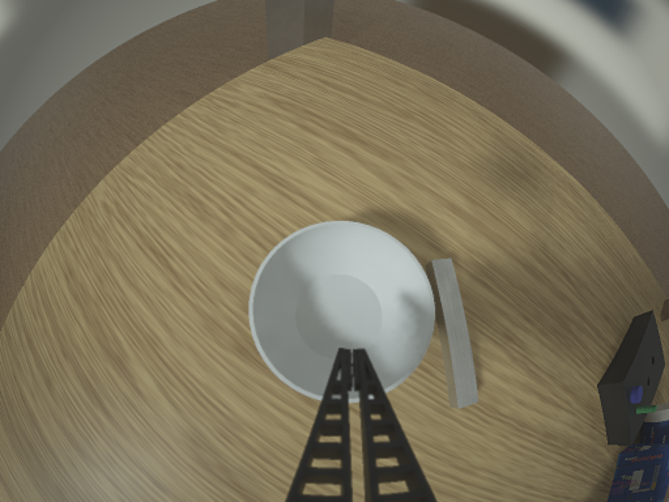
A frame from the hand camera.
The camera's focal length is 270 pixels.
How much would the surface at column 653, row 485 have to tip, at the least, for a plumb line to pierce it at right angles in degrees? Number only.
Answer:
60
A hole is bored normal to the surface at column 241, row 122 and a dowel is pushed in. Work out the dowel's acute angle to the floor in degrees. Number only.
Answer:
90
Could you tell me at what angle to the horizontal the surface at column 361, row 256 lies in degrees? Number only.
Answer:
48
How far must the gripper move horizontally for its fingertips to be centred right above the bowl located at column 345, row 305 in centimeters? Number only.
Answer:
2.5
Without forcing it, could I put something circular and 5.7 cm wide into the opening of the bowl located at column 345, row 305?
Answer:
Yes
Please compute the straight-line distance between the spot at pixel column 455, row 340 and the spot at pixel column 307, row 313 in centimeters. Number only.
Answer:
9.6
